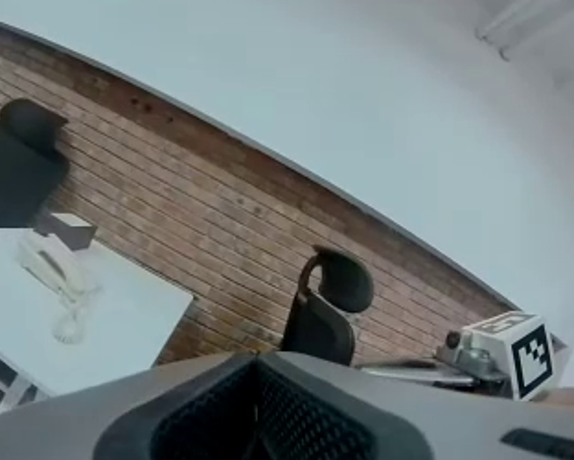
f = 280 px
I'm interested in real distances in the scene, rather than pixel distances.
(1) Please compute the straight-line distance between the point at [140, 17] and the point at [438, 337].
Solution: Somewhere around 218.4 centimeters.
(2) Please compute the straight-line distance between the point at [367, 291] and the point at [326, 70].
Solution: Somewhere around 92.7 centimeters.
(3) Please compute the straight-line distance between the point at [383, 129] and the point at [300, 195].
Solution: Somewhere around 47.1 centimeters.
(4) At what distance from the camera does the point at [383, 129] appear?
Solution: Around 116.3 centimeters.
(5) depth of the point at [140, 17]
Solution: 91.8 centimeters from the camera.
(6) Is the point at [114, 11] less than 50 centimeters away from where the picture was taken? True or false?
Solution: False.
